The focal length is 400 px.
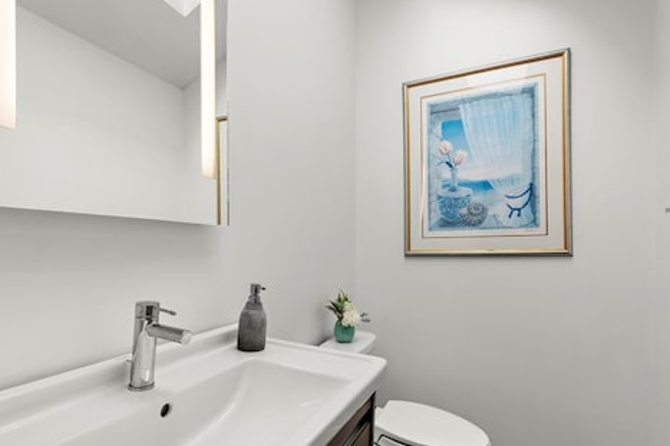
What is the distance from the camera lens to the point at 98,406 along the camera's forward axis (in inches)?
26.1

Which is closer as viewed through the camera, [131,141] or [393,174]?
[131,141]

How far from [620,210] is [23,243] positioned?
1928 millimetres

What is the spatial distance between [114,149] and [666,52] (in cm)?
187

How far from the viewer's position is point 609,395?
159cm

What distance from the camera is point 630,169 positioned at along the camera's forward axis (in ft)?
5.27

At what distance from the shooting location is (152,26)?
3.19 feet

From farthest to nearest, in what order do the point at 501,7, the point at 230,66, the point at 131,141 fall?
the point at 501,7 → the point at 230,66 → the point at 131,141

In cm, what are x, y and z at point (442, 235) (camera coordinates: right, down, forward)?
(51, 7, 189)

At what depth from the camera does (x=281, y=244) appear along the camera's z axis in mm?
1427

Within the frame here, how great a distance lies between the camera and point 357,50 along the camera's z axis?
85.0 inches

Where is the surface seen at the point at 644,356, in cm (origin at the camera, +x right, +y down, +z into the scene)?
(123, 53, 154)

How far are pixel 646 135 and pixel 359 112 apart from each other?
1.25 meters

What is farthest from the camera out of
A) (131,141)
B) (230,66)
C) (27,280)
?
(230,66)

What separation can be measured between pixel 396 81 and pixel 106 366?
1.81 m

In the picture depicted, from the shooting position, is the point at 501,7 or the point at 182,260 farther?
the point at 501,7

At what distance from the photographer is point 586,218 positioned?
5.44ft

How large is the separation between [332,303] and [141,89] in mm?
1167

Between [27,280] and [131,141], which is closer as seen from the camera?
[27,280]

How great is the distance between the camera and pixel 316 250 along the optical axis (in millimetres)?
1674

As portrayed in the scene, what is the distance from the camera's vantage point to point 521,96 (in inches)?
69.6

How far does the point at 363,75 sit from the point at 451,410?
5.74 ft

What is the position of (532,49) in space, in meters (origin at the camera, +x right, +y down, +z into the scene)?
(0.86, -0.75, 1.77)
